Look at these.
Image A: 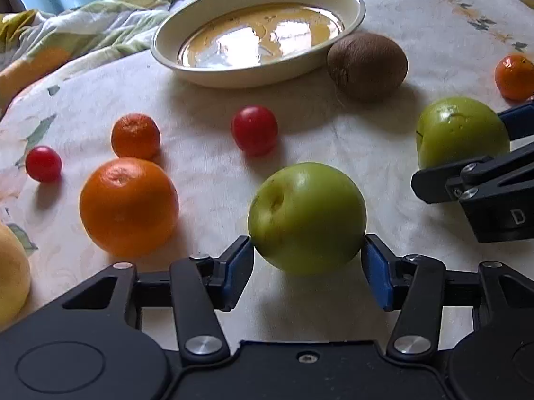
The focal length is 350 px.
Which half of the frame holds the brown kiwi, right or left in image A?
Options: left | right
right
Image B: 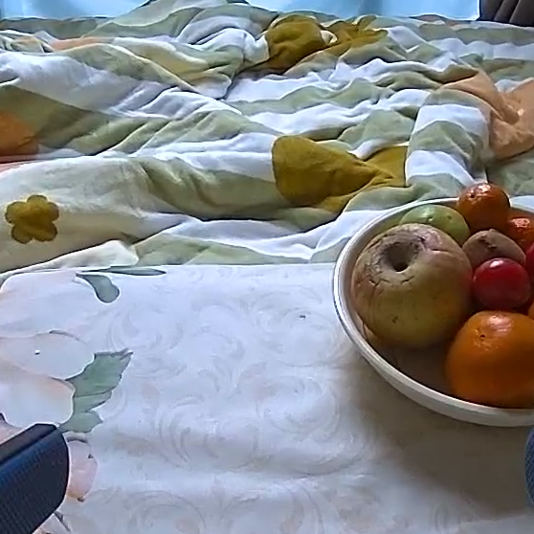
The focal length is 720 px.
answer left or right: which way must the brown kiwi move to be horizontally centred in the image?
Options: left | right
left
